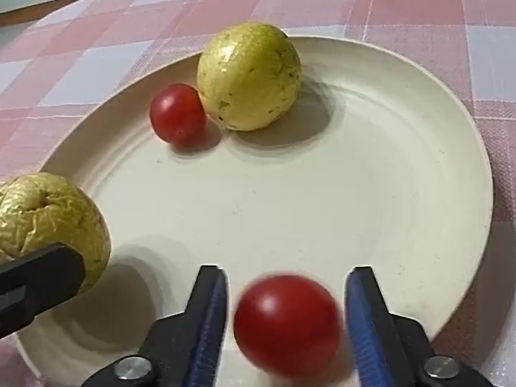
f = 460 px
Ranking the objects by how close they appear to the image's bottom edge, closest first, does the smooth yellow fruit @ <249, 70> rank above the small red tomato @ <286, 319>? No.
Suppose a cable pulls the small red tomato @ <286, 319> and the smooth yellow fruit @ <249, 70> toward the lens at the same speed. Does the smooth yellow fruit @ <249, 70> arrive first? No.
Suppose you list the objects from nearest to farthest relative to the camera. Is the smooth yellow fruit @ <249, 70> listed later than the small red tomato @ <286, 319>? Yes.
